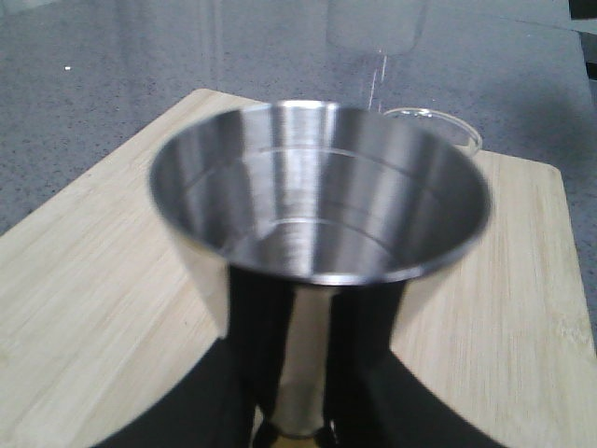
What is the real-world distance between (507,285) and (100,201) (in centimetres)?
21.7

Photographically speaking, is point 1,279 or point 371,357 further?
point 1,279

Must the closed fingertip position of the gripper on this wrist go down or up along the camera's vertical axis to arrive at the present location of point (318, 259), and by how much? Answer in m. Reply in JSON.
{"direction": "up", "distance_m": 0.020}

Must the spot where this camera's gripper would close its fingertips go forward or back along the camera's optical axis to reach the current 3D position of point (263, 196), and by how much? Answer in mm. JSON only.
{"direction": "back", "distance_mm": 20}

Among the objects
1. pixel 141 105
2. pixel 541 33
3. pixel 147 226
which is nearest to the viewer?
pixel 147 226

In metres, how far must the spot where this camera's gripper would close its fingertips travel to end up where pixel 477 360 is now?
0.109

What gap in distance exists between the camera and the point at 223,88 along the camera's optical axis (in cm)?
42.3

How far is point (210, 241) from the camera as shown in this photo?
0.277 feet

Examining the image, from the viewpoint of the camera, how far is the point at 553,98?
458mm

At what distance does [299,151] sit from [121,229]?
17.1cm

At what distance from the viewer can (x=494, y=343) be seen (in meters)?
0.198

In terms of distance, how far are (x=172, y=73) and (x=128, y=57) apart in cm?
5.7

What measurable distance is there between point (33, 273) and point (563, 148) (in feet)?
1.260

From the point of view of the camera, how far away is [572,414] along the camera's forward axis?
0.573 ft

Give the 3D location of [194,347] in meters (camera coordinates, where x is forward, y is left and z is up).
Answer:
(0.188, 0.042, -0.058)

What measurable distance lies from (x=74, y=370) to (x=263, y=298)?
0.510 ft

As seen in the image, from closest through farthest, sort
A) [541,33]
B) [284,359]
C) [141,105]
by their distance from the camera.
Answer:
1. [284,359]
2. [141,105]
3. [541,33]

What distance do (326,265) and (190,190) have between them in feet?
0.143

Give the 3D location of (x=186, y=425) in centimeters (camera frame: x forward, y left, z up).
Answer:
(6.5, 1.6, -3.1)

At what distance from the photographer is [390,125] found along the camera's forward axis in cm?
9.5

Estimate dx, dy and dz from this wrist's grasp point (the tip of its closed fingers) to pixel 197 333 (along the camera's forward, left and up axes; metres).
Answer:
(0.077, 0.042, -0.021)

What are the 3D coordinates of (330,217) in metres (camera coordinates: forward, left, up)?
(0.107, -0.007, -0.003)

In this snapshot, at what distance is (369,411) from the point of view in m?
0.070

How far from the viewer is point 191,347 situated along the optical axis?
0.187 m

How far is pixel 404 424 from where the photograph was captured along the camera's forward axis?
0.219 ft

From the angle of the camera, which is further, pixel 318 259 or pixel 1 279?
pixel 1 279
